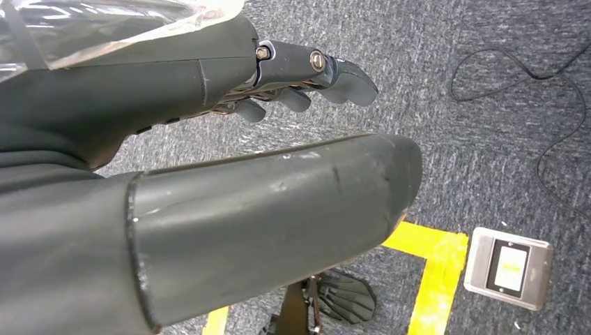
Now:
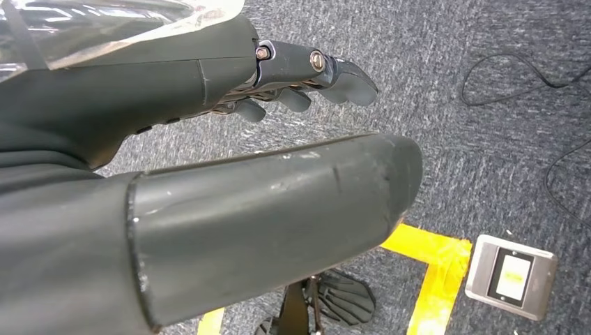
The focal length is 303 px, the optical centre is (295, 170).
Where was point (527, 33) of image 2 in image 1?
[511, 28]
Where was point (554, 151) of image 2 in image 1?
[543, 142]
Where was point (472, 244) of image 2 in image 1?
[468, 237]
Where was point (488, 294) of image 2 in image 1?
[487, 287]
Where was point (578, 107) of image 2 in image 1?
[564, 97]
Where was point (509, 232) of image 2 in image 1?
[504, 224]
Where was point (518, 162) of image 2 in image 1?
[510, 154]
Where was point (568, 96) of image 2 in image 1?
[554, 87]
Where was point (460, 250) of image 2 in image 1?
[457, 244]
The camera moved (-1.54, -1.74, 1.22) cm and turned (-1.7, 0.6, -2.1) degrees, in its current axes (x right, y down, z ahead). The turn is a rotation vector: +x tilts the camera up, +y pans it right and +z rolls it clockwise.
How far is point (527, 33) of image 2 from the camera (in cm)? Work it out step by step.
In image 1: (511, 28)
Lens distortion: small
Corrected for the turn = (511, 28) rotated by (1.7, -0.6, 2.1) degrees = (514, 26)
Shift in x = 514 - 527 = -13 px
Pixels from centre = 514 - 295 = 219 px
Depth = (focal length * move right - pixels from centre * move ahead) / shift = (303 * (-1.54) - 219 * 1.22) / (-13) = (-466.62 - 267.18) / (-13) = -733.8 / (-13) = 56.4 cm
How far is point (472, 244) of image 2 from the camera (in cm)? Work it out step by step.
In image 1: (468, 237)
Lens distortion: small
Corrected for the turn = (468, 237) rotated by (1.7, -0.6, 2.1) degrees = (460, 233)
Shift in x = 460 - 472 = -12 px
Pixels from centre = 460 - 295 = 165 px
Depth = (focal length * move right - pixels from centre * move ahead) / shift = (303 * (-1.54) - 165 * 1.22) / (-12) = (-466.62 - 201.3) / (-12) = -667.92 / (-12) = 55.7 cm
